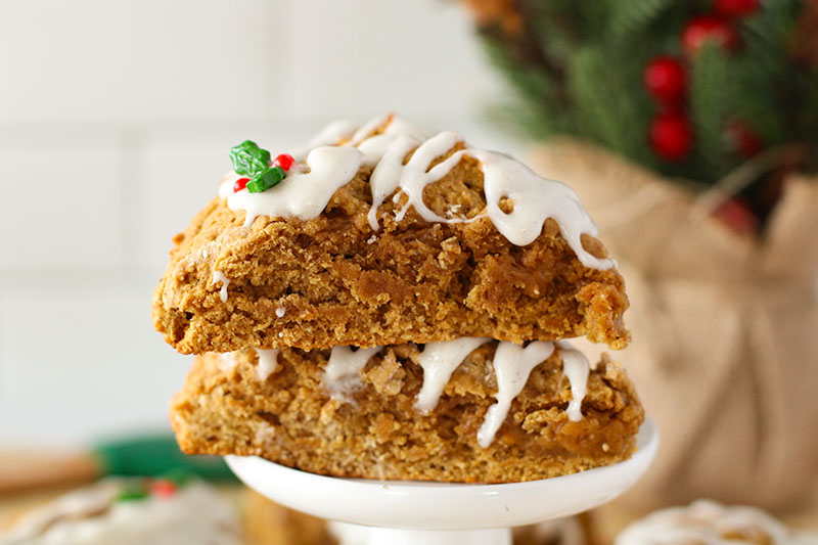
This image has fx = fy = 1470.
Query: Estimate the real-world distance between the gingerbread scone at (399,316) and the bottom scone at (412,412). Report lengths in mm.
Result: 28 mm.
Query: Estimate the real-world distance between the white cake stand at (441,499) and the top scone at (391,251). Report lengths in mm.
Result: 53 mm.
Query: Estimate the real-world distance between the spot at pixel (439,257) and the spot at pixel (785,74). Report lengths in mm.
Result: 181 mm.
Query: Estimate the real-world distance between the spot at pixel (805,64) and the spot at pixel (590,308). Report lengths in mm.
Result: 167 mm.
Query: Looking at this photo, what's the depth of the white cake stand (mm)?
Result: 308 mm.
